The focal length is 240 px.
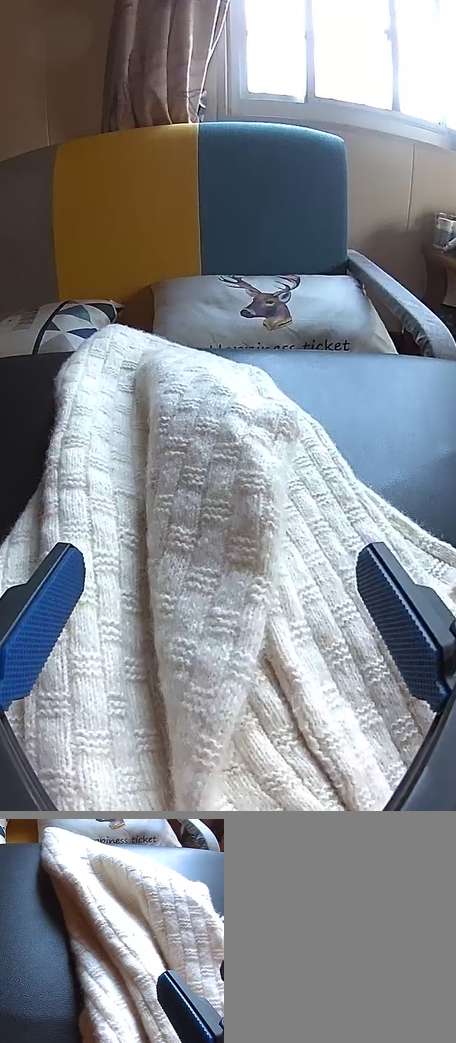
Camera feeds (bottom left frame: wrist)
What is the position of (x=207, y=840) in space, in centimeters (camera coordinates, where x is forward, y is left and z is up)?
(66.9, -31.4, 26.5)

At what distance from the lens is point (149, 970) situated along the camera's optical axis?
0.242 meters

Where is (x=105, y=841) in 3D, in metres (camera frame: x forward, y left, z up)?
(0.736, 0.014, 0.290)

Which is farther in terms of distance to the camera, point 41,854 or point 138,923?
point 41,854

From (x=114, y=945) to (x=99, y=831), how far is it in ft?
1.890

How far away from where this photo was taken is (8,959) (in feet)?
0.870

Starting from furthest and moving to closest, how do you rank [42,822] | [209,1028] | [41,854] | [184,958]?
[42,822], [41,854], [184,958], [209,1028]

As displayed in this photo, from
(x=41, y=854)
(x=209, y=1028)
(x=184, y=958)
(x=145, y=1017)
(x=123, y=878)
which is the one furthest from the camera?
(x=41, y=854)

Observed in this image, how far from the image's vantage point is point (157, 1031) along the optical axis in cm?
20.7

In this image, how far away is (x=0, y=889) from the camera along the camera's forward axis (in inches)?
13.27

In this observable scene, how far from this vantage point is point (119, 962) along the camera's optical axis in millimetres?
250

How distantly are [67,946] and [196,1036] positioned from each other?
231mm

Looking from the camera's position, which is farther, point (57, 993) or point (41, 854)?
point (41, 854)

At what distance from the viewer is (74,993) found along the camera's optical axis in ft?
0.847

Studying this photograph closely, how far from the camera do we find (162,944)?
0.270 meters

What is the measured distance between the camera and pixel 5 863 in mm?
378

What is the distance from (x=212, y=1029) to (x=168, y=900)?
221 millimetres

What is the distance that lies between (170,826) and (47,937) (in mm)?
742

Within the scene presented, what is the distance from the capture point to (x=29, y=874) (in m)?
0.373

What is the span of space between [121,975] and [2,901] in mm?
208

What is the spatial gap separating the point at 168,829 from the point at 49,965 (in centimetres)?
74.3

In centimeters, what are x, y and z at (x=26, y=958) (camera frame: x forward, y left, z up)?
(27.2, 10.1, -3.5)

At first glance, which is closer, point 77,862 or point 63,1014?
point 63,1014
